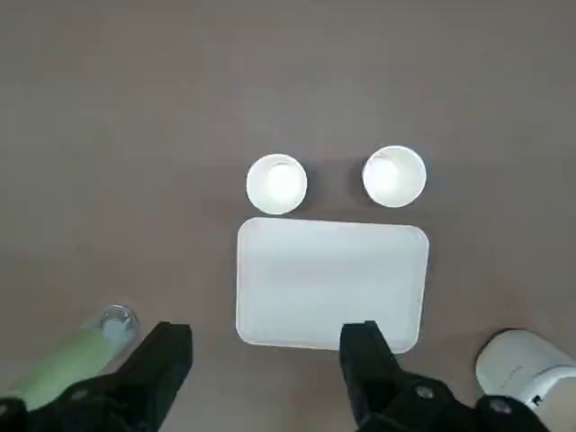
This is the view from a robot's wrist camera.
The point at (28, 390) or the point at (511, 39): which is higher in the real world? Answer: point at (28, 390)
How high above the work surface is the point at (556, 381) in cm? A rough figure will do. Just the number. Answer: 13
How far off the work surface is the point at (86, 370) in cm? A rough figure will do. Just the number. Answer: 13
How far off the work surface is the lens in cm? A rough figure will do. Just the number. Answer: 56
